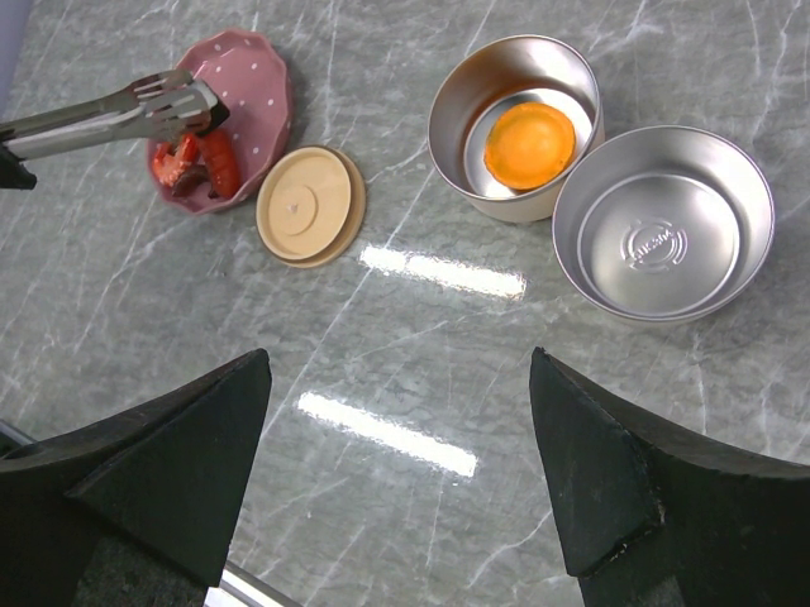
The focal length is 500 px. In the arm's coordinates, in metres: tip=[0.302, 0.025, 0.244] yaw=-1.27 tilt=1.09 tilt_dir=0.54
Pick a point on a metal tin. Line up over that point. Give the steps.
Metal tin: pixel (662, 228)
Spot straight below the gripper: (547, 372)
Error right in the picture ≈ 0.082 m
Error up in the picture ≈ 0.094 m
Picture right, in the arm's axes = (cos(yaw), sin(yaw)) = (cos(-1.27), sin(-1.27)) = (0.296, -0.955)
Picture up, in the arm's axes = (-sin(yaw), cos(yaw)) = (0.955, 0.296)
Move = error right · picture right + error up · picture up = 0.082 · (0.296, -0.955) + 0.094 · (0.955, 0.296) = (0.114, -0.050) m
Goal = tip + move = (0.302, 0.025) + (0.114, -0.050) = (0.416, -0.025) m
Distance to move = √(0.114² + (-0.050)²) = 0.124 m
Already lined up (within 0.02 m)? 0.124 ≥ 0.02, so no
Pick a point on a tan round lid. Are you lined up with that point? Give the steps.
Tan round lid: pixel (305, 195)
Spot straight below the gripper: (547, 372)
Error right in the picture ≈ -0.207 m
Error up in the picture ≈ 0.162 m
Picture right, in the arm's axes = (cos(yaw), sin(yaw)) = (cos(-1.27), sin(-1.27)) = (0.296, -0.955)
Picture up, in the arm's axes = (-sin(yaw), cos(yaw)) = (0.955, 0.296)
Move = error right · picture right + error up · picture up = -0.207 · (0.296, -0.955) + 0.162 · (0.955, 0.296) = (0.093, 0.246) m
Goal = tip + move = (0.302, 0.025) + (0.093, 0.246) = (0.395, 0.271) m
Distance to move = √(0.093² + 0.246²) = 0.263 m
Lined up (within 0.02 m)? 0.263 ≥ 0.02, so no
